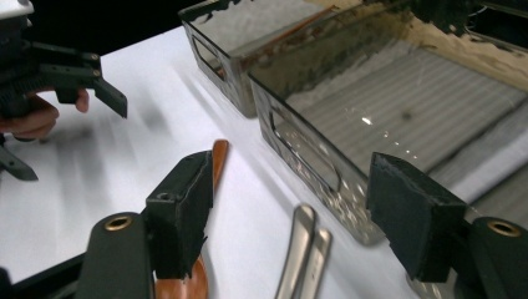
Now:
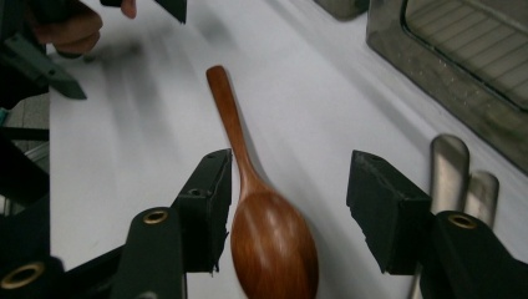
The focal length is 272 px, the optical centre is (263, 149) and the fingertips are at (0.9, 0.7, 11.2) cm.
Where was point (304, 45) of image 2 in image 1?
[220, 136]
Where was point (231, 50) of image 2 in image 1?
[166, 138]
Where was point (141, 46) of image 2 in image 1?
[92, 131]
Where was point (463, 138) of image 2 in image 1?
[316, 207]
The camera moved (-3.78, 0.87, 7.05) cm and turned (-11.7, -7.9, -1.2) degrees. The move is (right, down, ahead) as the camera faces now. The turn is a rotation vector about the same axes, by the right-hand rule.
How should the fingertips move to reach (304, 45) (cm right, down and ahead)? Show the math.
Same point in image 1: (220, 136)
Lens distortion: small
With the camera's turn undone = (220, 136) rotated by (11.7, 7.9, 1.2) degrees = (258, 79)
Shift in x = 258 - 304 = -46 px
Pixels from centre = 258 - 263 = -5 px
Depth = (focal length * move right - pixels from centre * move ahead) / shift = (272 * (-3.78) - (-5) * 7.05) / (-46) = (-1028.16 - (-35.25)) / (-46) = -992.91 / (-46) = 21.6 cm
Right of the camera = (x - centre x) * depth / focal length = (304 - 263) * 21.6 / 272 = 3.3 cm
Down from the camera = (y - centre y) * depth / focal length = (45 - 149) * 21.6 / 272 = -8.3 cm
Offset = (right, down, depth) - fingertips = (3.3, -8.3, 21.6) - (0.9, 0.7, 11.2) = (2.4, -9.0, 10.4) cm
Between the fingers? no
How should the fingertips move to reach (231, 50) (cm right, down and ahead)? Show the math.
Same point in image 1: (166, 138)
Lens distortion: small
With the camera's turn undone = (166, 138) rotated by (11.7, 7.9, 1.2) degrees = (205, 81)
Shift in y = 81 - 50 = 31 px
Pixels from centre = 81 - 149 = -68 px
Depth = (focal length * move down - pixels from centre * move ahead) / shift = (272 * 0.87 - (-68) * 7.05) / 31 = (236.64 - (-479.4)) / 31 = 716.04 / 31 = 23.1 cm
Right of the camera = (x - centre x) * depth / focal length = (231 - 263) * 23.1 / 272 = -2.7 cm
Down from the camera = (y - centre y) * depth / focal length = (50 - 149) * 23.1 / 272 = -8.4 cm
Offset = (right, down, depth) - fingertips = (-2.7, -8.4, 23.1) - (0.9, 0.7, 11.2) = (-3.6, -9.1, 11.9) cm
Between the fingers? no
